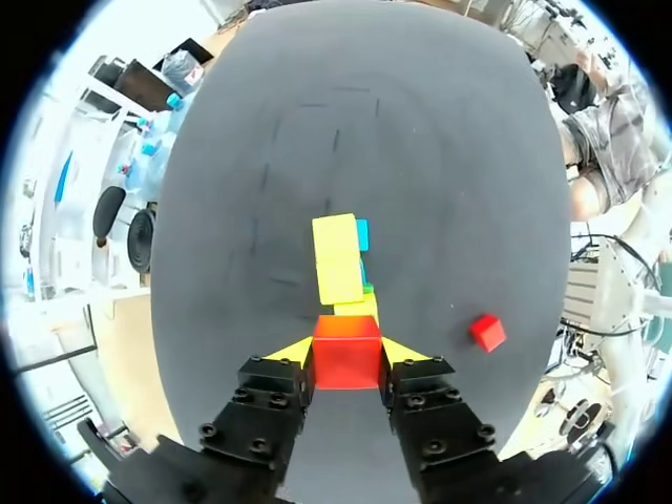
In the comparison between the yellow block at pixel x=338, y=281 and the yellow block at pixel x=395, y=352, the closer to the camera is the yellow block at pixel x=395, y=352.
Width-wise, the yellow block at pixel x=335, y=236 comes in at 3.0 cm.
